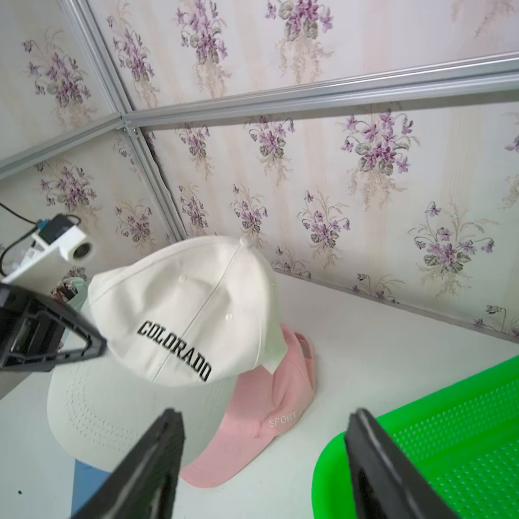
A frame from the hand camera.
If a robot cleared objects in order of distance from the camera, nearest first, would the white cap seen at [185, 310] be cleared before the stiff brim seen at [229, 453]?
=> yes
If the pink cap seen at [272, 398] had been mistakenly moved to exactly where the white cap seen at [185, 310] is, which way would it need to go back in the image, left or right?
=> right
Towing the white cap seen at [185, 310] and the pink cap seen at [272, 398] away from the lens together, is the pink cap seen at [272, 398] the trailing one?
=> no
